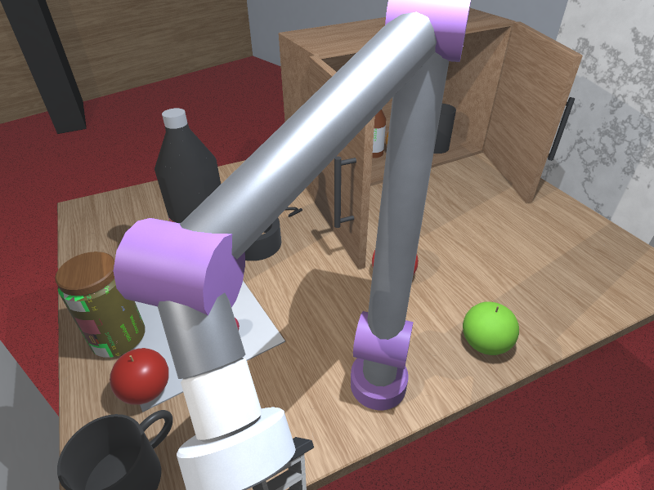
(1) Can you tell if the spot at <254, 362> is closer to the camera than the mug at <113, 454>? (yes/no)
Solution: no
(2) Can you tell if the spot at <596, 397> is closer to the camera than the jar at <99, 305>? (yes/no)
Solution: no
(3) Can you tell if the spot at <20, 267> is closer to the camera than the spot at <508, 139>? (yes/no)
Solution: no
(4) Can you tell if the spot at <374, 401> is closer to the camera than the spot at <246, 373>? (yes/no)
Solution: no
